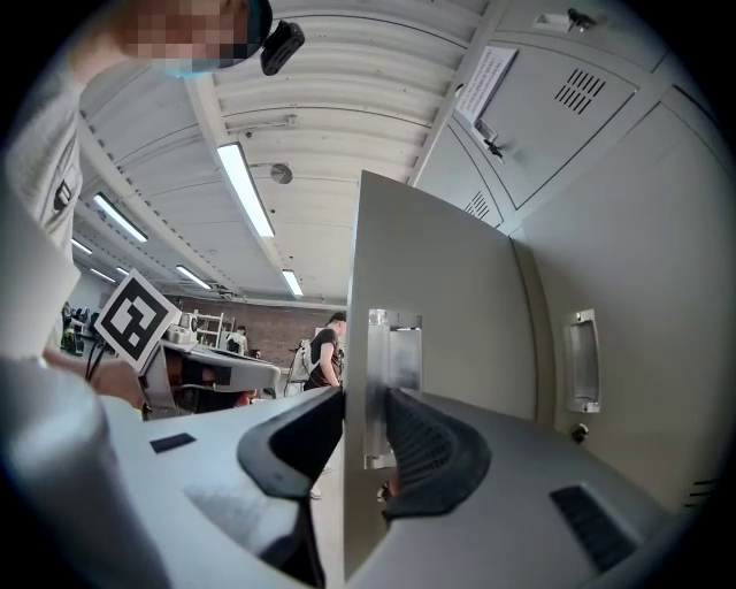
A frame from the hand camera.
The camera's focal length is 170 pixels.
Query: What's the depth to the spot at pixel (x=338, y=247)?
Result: 2.73m
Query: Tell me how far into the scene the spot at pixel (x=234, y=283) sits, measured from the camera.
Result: 3.92m
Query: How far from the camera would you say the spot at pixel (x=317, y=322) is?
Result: 4.75m
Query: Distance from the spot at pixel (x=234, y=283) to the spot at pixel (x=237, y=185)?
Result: 3.65m
